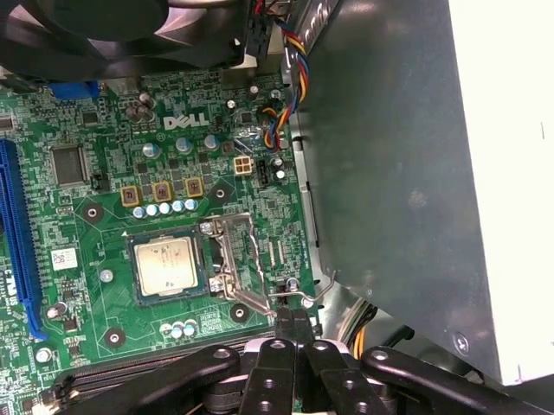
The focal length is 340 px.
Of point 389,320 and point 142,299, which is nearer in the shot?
point 142,299

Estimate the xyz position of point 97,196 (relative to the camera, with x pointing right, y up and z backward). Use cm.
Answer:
(-10.5, 1.0, -20.2)

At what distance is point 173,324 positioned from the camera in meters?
0.209

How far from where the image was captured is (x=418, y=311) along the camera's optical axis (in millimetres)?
117

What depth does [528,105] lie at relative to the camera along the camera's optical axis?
83 mm

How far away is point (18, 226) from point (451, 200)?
0.212 m

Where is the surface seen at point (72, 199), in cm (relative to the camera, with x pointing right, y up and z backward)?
(-11.9, 0.9, -19.9)

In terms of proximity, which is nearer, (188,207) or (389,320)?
(188,207)

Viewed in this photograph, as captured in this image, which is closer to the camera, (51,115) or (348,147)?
(348,147)

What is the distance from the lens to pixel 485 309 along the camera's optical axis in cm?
8.5

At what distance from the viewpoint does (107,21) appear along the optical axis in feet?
0.370

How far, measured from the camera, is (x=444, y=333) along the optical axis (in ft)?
0.341

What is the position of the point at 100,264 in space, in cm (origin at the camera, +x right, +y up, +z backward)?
(-10.4, -3.0, -20.3)

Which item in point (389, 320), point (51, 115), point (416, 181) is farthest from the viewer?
point (389, 320)

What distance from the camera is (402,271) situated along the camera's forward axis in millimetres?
123

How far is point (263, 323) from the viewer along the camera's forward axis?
0.217 meters

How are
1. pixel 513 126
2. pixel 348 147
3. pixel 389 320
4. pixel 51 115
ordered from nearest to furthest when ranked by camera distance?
1. pixel 513 126
2. pixel 348 147
3. pixel 51 115
4. pixel 389 320

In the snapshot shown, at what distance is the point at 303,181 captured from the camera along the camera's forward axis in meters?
0.229

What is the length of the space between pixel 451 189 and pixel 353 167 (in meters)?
0.065

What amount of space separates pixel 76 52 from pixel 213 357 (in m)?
0.133

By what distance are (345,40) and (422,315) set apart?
110 millimetres
